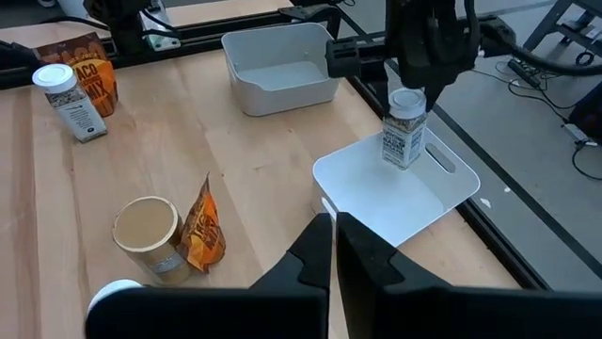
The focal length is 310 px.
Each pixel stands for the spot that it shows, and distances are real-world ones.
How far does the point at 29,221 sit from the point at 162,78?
30.8 centimetres

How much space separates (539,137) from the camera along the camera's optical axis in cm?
184.8

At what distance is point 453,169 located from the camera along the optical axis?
0.43 metres

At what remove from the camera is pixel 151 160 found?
1.491 feet

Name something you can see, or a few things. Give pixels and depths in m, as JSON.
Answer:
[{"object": "white-capped jar", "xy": [404, 129], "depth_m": 0.379}]

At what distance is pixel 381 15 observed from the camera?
8.464ft

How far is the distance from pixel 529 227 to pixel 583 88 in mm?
1449

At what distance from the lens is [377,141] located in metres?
0.45

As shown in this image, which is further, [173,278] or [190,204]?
[190,204]

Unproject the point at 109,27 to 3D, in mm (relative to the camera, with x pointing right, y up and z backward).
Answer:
(-337, 251, -527)

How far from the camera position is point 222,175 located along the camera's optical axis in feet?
1.49

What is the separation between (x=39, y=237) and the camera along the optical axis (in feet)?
1.22

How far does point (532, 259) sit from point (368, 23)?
2022 mm

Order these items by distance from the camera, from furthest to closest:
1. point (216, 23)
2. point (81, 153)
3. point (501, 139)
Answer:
point (501, 139) → point (216, 23) → point (81, 153)

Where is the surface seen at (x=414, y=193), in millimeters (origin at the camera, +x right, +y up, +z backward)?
(171, -34, -467)

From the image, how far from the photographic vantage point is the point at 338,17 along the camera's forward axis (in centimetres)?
71.1

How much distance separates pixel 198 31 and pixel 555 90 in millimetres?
2514

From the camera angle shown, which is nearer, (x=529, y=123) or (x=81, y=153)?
(x=81, y=153)
